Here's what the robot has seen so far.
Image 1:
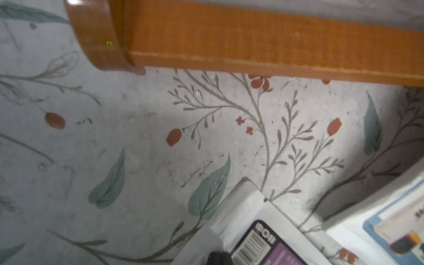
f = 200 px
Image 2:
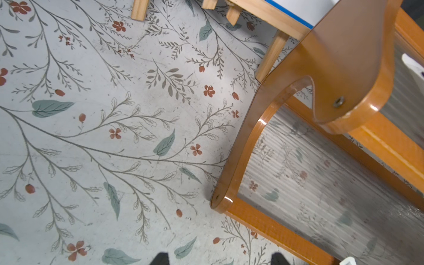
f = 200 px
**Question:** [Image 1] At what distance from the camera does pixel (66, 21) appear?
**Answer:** 8.9 centimeters.

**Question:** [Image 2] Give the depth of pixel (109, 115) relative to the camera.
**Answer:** 21.8 centimeters.

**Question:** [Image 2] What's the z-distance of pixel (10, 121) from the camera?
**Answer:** 18.6 centimeters.

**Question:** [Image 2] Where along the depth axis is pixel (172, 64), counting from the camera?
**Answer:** 26.6 centimeters.

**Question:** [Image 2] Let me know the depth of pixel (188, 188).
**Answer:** 22.1 centimeters.

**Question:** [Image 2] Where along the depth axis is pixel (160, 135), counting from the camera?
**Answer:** 23.0 centimeters.

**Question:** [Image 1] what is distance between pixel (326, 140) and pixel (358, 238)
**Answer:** 4.6 centimeters.

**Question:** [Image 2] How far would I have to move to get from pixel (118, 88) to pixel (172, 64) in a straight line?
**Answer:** 7.3 centimeters.

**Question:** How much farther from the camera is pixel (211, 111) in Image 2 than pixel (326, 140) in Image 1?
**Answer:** 15.9 centimeters.

